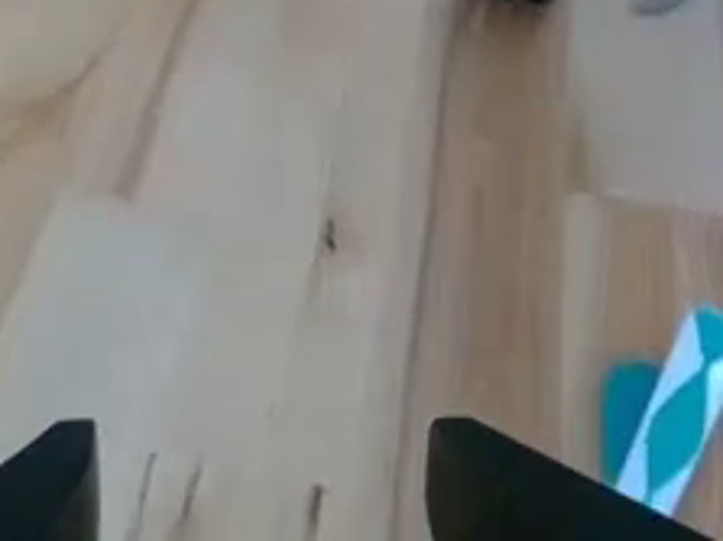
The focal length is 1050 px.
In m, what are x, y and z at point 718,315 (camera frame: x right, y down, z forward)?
(0.077, 0.010, 0.250)

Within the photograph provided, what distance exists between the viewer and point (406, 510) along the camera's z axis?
228mm

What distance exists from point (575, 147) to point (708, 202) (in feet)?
0.119

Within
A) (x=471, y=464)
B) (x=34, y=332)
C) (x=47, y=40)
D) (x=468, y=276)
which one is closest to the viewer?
(x=471, y=464)

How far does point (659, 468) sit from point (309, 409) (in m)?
0.073

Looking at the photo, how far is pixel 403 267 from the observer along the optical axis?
27.0 cm

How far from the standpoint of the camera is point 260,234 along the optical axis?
0.889 ft

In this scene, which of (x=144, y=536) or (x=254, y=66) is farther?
(x=254, y=66)

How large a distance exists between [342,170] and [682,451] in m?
0.112

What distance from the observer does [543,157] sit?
0.981ft

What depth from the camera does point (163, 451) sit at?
0.229 metres

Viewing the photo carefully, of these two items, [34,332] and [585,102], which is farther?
[585,102]

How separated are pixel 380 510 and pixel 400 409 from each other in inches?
1.01

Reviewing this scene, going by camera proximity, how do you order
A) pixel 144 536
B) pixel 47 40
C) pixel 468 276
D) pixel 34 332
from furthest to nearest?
1. pixel 47 40
2. pixel 468 276
3. pixel 34 332
4. pixel 144 536

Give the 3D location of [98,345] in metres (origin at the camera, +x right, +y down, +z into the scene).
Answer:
(-0.063, 0.018, 0.244)

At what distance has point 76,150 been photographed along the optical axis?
28.2cm

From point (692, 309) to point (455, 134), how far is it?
7.7 centimetres

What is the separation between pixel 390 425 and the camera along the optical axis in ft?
0.789

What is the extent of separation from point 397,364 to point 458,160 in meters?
0.070

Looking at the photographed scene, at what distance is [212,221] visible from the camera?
0.272 m

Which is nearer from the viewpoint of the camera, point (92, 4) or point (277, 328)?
point (277, 328)

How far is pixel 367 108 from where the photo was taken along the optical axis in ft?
0.999

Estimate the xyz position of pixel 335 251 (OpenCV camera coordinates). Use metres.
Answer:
(-0.008, -0.005, 0.271)
